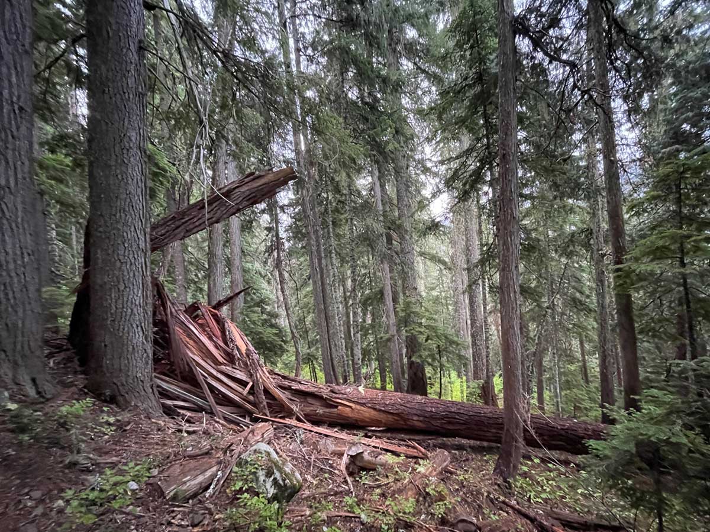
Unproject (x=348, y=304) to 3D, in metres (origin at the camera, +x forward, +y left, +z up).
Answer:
(12.48, 0.24, -1.47)

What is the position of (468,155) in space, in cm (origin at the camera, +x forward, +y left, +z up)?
(699, -244, 237)

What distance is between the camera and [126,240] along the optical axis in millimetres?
3275

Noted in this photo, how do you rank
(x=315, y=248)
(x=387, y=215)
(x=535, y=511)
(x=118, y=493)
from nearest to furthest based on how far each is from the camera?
1. (x=118, y=493)
2. (x=535, y=511)
3. (x=315, y=248)
4. (x=387, y=215)

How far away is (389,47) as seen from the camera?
895cm

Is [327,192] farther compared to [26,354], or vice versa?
[327,192]

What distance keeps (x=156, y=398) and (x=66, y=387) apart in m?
0.80

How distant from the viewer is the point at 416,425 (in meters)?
4.97

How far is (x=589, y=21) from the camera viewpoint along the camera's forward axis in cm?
538

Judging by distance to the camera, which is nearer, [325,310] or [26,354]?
[26,354]

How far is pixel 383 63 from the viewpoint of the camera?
350 inches

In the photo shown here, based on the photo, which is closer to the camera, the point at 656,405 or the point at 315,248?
the point at 656,405

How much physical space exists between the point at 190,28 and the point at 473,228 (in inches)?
398

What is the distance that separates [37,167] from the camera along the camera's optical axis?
3654 millimetres

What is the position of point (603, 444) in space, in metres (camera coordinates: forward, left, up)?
(3.13, -2.39, -1.71)

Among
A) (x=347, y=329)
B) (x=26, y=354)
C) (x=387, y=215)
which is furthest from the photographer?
(x=347, y=329)

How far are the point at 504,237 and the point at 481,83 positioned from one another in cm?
366

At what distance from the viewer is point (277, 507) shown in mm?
2611

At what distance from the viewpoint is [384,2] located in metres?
7.48

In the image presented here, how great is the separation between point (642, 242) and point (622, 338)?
3190mm

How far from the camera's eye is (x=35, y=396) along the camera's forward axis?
9.11ft

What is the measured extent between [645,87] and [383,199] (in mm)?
6366

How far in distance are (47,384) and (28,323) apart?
0.59 metres
